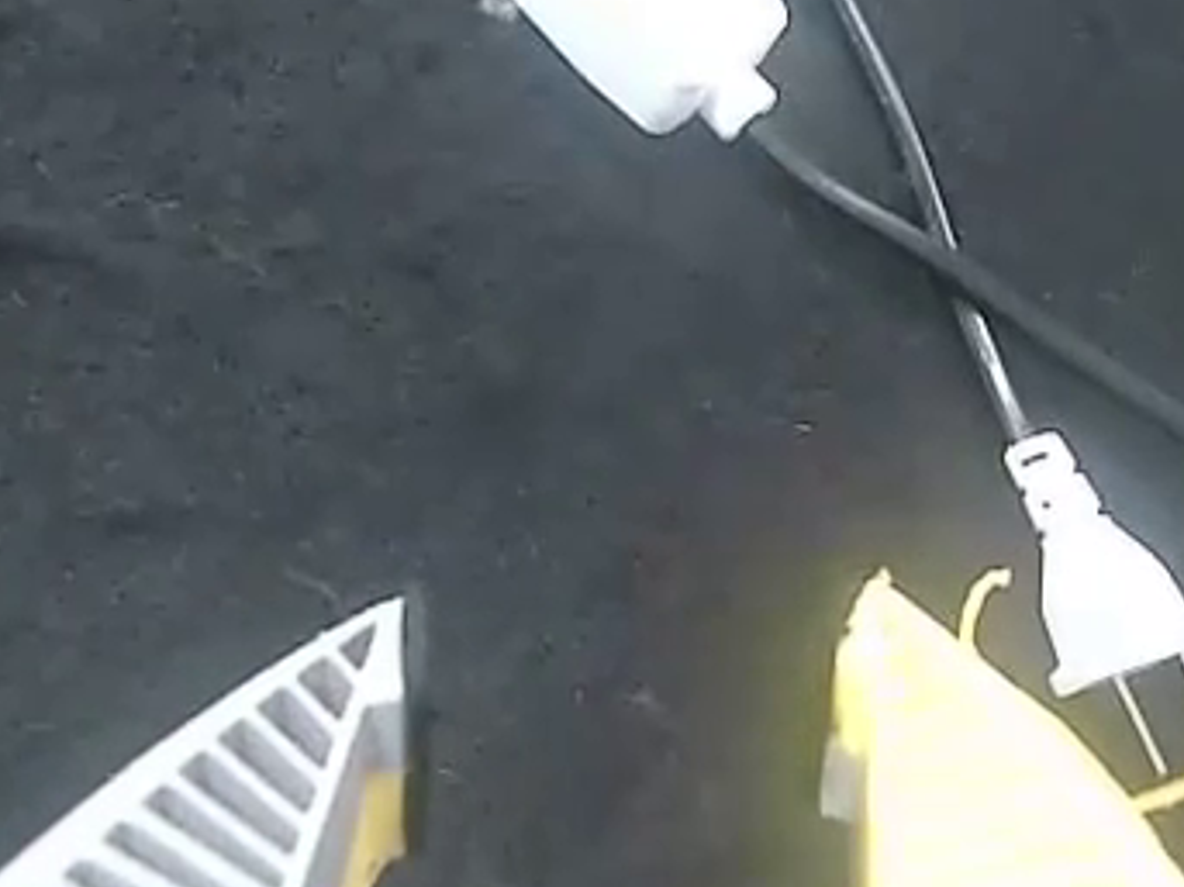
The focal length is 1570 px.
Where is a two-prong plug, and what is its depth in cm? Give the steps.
Location: (1109, 598)
Edge pixels: (1054, 649), (1161, 561)
Size in pixels = sqrt((1161 - 1054)^2 + (649 - 561)^2) = 139 px
True size ≈ 2.3 cm
Distance from the camera = focal length * true size / size in pixels = 1570 * 2.3 / 139 = 26.0 cm
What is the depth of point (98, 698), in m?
0.198
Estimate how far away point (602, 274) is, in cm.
24.9
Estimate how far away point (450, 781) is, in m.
0.205
